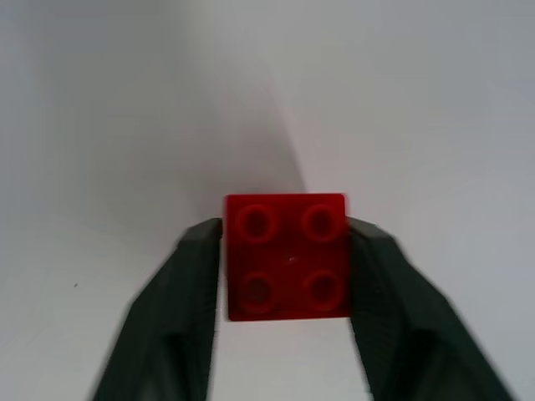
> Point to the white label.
I don't see the white label anywhere in the frame.
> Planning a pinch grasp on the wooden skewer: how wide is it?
I don't see any wooden skewer in this image.
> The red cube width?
Best guess: 1.2 inches.
